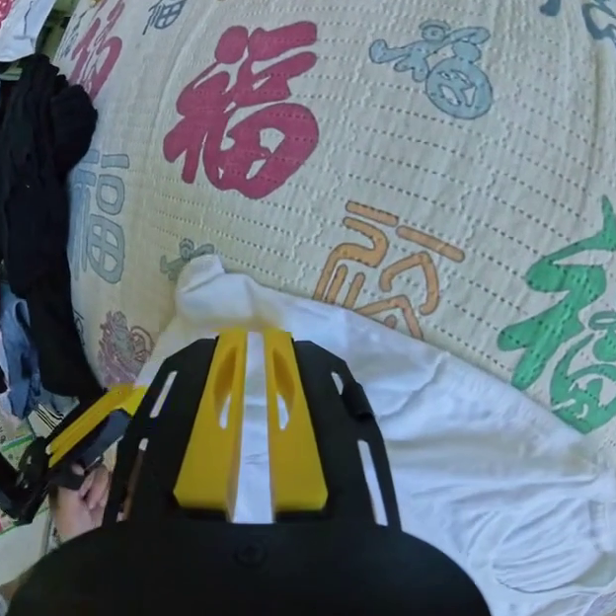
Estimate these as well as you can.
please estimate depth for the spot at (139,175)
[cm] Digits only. 19.0
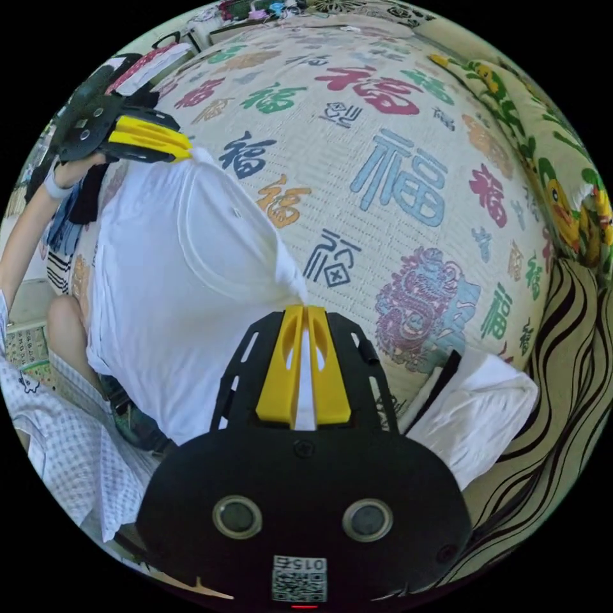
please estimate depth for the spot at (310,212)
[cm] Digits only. 19.2
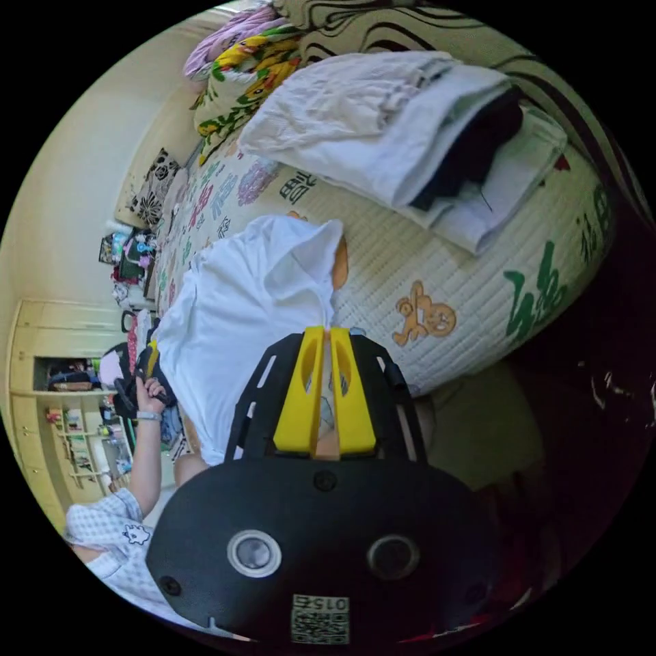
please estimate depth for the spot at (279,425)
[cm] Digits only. 6.5
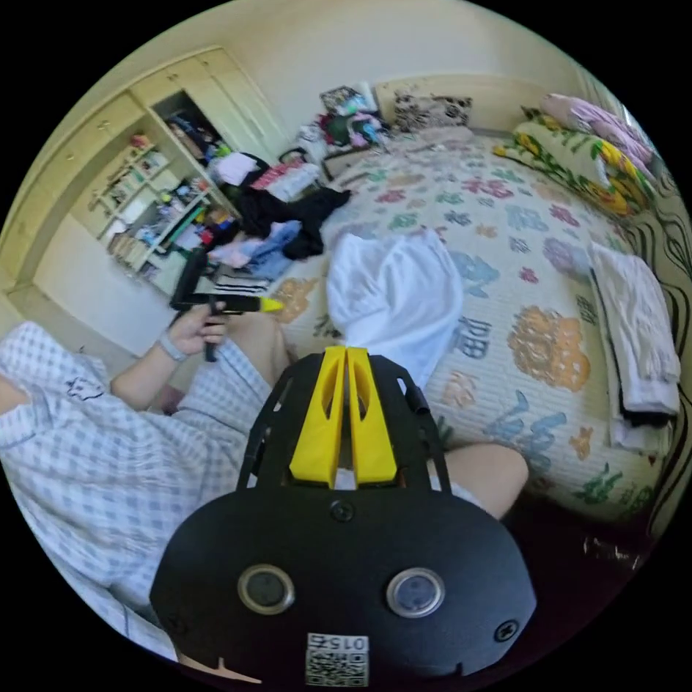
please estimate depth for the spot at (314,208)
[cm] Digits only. 79.0
